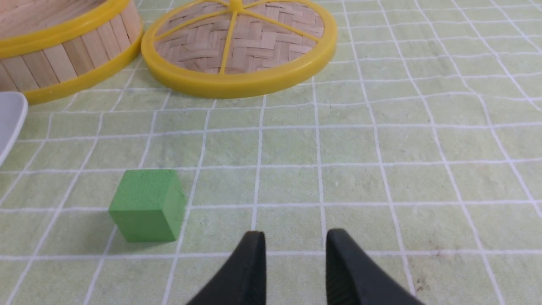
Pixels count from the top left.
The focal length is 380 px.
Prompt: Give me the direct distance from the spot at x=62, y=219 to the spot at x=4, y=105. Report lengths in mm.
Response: 147 mm

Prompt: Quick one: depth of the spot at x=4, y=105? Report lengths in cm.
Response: 34.9 cm

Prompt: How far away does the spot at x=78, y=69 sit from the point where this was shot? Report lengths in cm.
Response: 38.8 cm

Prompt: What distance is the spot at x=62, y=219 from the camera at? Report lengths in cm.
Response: 28.0 cm

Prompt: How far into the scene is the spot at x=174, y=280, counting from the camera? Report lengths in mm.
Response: 239 mm

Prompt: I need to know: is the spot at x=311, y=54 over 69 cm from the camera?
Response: No

